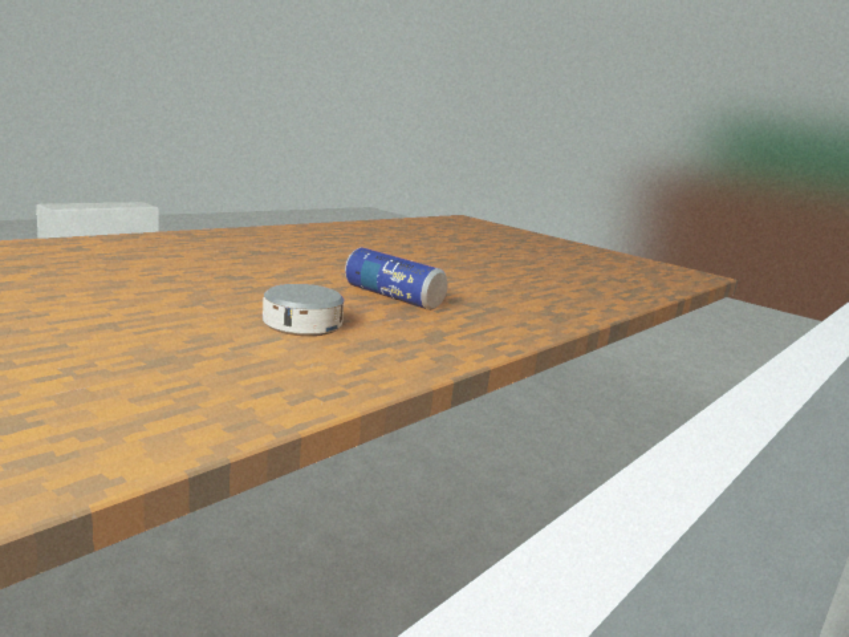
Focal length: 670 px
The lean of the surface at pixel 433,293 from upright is 0°.
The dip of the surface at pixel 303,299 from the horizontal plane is 2°.
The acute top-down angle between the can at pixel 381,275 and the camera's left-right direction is 36°.
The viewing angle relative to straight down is 73°.
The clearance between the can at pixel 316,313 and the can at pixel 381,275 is 10.5 cm.
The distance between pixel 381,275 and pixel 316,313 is 17.6 cm.
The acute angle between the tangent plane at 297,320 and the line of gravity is 0°.
